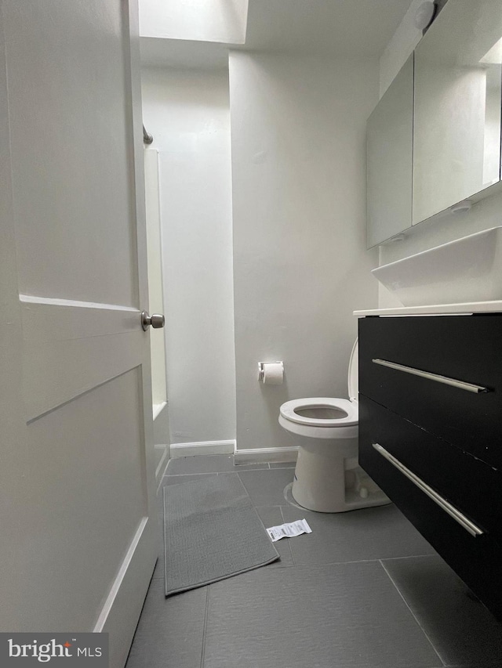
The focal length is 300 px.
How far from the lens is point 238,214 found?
5.73 ft

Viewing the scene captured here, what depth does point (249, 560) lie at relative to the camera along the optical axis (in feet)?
3.56

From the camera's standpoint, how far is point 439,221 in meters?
1.31

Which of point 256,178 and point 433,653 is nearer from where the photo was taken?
point 433,653

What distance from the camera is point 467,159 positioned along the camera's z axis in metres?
1.11

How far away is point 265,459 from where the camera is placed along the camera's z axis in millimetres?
1840

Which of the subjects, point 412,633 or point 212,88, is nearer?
point 412,633

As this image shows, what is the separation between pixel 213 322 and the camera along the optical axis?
194cm

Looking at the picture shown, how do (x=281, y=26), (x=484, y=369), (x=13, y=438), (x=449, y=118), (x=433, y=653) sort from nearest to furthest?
(x=13, y=438) < (x=484, y=369) < (x=433, y=653) < (x=449, y=118) < (x=281, y=26)

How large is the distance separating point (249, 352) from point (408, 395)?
41.8 inches

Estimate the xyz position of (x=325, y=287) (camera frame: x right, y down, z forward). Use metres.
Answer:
(0.45, -0.28, 1.82)

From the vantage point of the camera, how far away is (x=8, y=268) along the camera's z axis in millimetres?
365

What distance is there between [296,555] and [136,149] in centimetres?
149

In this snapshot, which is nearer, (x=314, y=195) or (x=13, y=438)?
(x=13, y=438)

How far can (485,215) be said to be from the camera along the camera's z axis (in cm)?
109

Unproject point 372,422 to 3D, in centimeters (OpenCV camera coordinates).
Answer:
(42, 31, 105)

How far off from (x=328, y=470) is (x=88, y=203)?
1332mm

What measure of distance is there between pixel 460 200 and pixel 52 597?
1562 millimetres

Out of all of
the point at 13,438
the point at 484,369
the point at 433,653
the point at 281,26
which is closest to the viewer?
the point at 13,438

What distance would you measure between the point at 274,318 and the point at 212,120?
1.28 m

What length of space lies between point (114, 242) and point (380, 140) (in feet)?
5.14

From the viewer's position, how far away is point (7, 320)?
0.36 m

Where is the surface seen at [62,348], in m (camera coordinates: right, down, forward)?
(-0.31, 0.02, 0.49)
